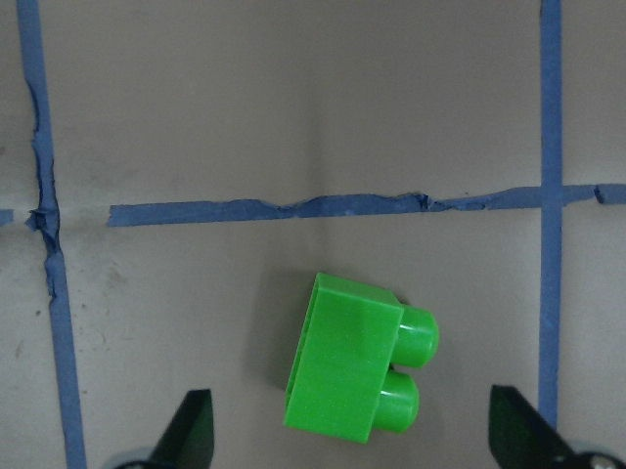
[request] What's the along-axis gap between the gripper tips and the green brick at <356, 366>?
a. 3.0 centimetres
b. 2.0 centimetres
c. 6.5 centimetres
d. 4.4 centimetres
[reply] a
